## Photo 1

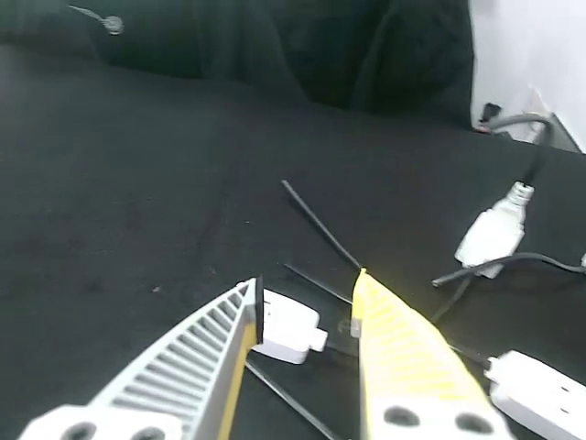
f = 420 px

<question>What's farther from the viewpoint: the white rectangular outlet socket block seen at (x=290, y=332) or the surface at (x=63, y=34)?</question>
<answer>The surface at (x=63, y=34).</answer>
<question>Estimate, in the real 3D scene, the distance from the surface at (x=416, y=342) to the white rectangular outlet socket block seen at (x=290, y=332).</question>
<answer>13.6 centimetres.</answer>
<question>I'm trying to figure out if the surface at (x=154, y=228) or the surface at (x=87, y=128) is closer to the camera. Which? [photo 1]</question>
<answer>The surface at (x=154, y=228).</answer>
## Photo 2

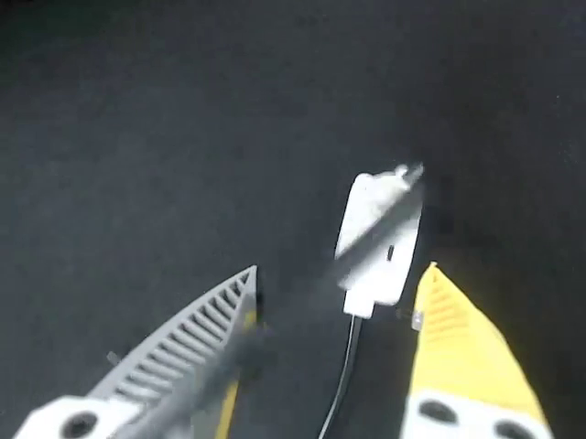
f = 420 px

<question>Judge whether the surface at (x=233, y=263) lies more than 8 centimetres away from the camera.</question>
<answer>Yes.</answer>
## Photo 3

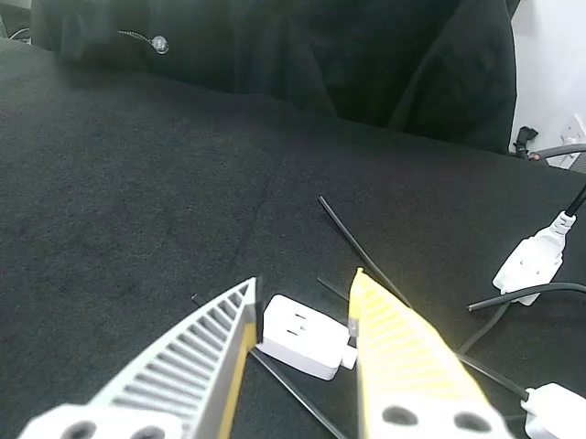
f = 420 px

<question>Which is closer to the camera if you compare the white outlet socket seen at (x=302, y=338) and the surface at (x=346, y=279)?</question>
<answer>The white outlet socket seen at (x=302, y=338).</answer>
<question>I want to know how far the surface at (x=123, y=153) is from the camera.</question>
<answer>34.9 centimetres.</answer>
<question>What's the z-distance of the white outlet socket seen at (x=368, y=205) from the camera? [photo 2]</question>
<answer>17.5 centimetres.</answer>
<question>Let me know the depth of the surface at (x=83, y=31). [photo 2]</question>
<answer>19.8 centimetres.</answer>
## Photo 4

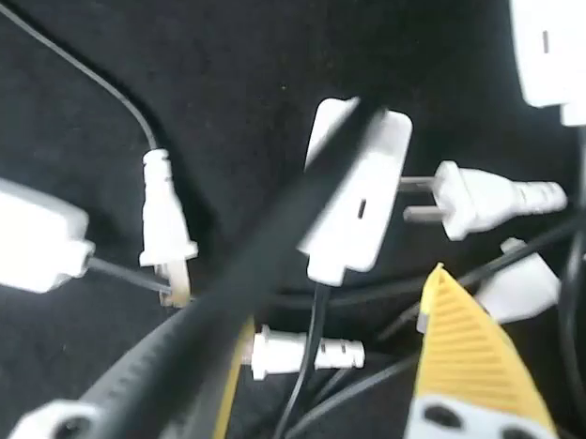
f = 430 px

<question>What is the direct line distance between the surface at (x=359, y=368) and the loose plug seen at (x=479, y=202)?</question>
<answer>7.5 centimetres.</answer>
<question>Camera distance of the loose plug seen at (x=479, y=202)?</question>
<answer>13.5 centimetres.</answer>
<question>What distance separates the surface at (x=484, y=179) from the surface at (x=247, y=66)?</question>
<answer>8.8 centimetres.</answer>
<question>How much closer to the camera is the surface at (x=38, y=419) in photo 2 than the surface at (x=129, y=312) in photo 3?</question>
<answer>17.6 centimetres.</answer>
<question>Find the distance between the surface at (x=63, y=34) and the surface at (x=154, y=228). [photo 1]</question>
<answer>28.1 centimetres.</answer>
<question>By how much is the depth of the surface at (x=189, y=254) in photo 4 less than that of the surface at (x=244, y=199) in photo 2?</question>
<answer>4.1 centimetres.</answer>
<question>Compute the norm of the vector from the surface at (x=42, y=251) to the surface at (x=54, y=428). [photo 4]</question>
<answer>9.1 centimetres.</answer>
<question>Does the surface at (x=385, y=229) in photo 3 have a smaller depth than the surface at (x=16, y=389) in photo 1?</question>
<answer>No.</answer>
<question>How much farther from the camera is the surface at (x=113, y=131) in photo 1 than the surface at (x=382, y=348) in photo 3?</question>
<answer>25.9 centimetres.</answer>
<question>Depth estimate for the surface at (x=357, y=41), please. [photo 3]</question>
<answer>43.2 centimetres.</answer>
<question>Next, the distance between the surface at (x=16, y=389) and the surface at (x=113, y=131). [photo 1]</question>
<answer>21.9 centimetres.</answer>
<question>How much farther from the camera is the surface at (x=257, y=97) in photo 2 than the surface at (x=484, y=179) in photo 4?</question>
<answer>5.1 centimetres.</answer>
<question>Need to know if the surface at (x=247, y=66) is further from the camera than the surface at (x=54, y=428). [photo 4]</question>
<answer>Yes.</answer>
